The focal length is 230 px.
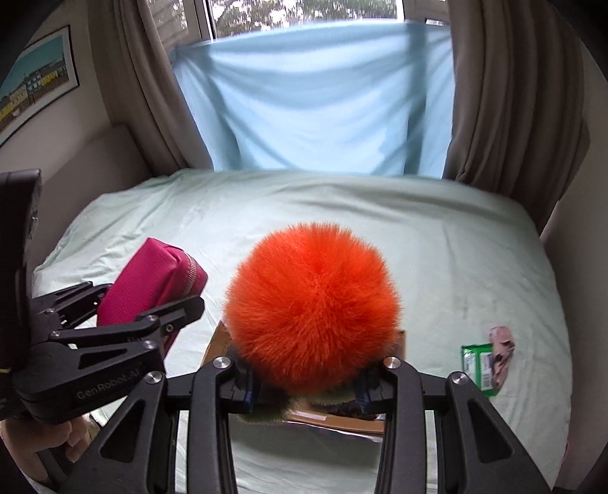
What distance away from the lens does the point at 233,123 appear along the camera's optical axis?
3.082 feet

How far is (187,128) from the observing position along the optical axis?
882 millimetres

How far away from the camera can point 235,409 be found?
0.224 feet

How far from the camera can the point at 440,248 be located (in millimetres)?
511

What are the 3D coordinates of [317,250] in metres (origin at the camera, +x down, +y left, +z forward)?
(-0.003, -0.005, 0.088)

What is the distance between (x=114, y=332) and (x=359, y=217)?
0.60 metres

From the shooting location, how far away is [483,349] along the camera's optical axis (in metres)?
0.32

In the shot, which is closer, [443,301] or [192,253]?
[443,301]

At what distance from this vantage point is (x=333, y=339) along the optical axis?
0.243 ft

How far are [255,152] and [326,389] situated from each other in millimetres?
1145

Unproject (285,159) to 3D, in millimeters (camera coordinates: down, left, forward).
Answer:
(-463, 88, 1011)

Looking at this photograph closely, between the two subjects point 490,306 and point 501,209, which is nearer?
point 490,306

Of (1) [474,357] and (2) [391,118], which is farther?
(2) [391,118]

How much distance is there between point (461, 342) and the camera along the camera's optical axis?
0.36 meters

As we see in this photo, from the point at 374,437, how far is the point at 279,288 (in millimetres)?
290

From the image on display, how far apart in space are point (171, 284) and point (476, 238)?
668mm

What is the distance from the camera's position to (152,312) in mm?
131
